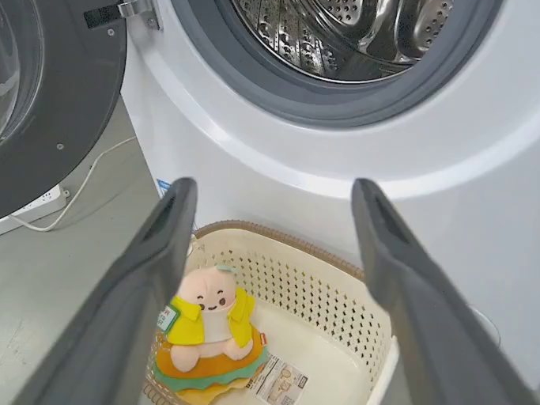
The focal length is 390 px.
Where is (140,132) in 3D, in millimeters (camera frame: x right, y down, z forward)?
(-204, -111, 598)

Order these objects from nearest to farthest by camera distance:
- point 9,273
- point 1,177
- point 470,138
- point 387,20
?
point 470,138 < point 1,177 < point 387,20 < point 9,273

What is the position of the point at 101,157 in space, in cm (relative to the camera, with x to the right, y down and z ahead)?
(-45.5, -12.4, 102.8)

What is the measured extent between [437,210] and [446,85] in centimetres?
12.1

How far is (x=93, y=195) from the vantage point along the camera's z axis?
2.984 ft

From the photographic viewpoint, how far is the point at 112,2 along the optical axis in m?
0.41

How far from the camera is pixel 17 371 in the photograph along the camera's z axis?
23.57 inches

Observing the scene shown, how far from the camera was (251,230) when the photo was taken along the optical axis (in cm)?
54.7

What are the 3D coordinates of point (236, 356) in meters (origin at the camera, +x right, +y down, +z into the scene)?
(-0.043, 0.189, 0.498)

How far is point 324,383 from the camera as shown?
0.53 meters

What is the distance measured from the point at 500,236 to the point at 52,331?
658 millimetres

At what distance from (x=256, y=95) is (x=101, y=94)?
0.615 ft

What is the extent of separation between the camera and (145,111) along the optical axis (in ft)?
1.82

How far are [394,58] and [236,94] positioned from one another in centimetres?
39.0

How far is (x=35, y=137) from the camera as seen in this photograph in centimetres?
43.7

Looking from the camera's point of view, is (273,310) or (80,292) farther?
(80,292)

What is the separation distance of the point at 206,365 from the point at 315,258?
7.40 inches

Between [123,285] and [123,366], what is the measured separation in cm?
1.5

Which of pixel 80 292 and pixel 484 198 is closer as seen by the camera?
pixel 484 198

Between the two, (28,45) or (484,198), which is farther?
(28,45)

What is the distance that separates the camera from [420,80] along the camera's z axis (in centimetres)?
32.3

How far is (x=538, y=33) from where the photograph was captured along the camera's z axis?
0.26 meters

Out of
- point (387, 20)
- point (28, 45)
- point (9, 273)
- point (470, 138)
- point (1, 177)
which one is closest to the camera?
point (470, 138)
